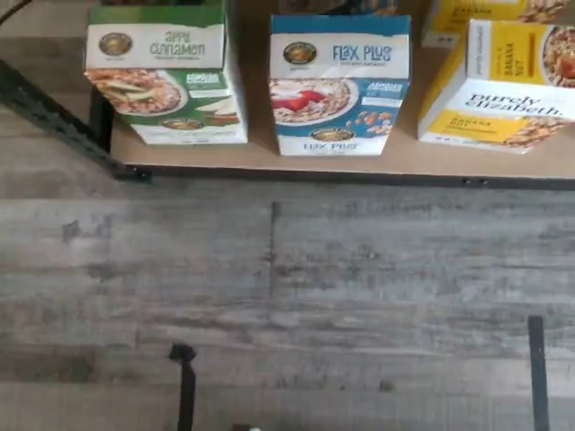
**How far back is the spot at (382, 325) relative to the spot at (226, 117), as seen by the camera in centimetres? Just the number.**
13.9

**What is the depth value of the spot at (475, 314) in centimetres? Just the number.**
71.8

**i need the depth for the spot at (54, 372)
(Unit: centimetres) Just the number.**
73.2

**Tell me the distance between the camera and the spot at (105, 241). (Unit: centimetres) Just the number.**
75.1

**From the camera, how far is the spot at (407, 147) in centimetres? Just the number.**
67.5

